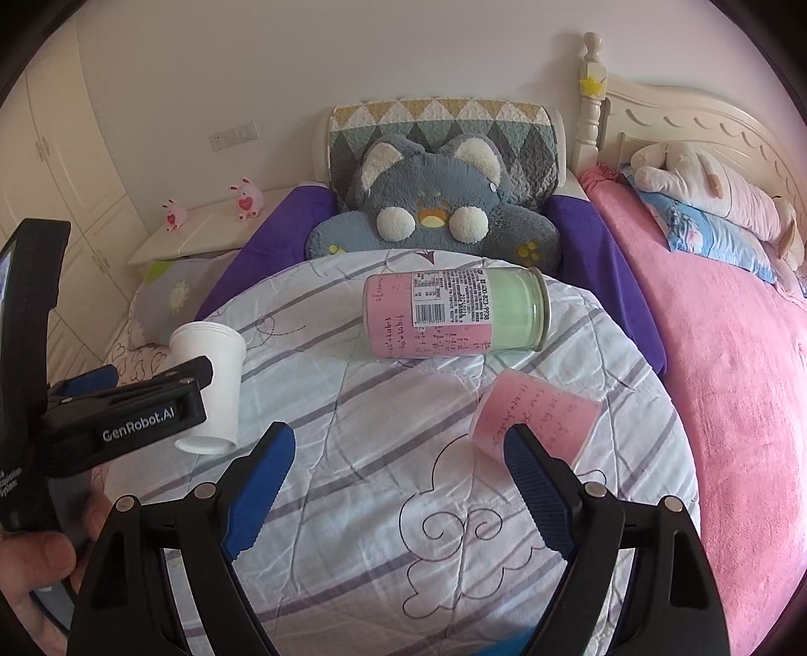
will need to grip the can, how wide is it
6.2 centimeters

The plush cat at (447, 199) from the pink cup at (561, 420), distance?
67.0 centimeters

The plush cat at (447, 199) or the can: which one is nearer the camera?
the can

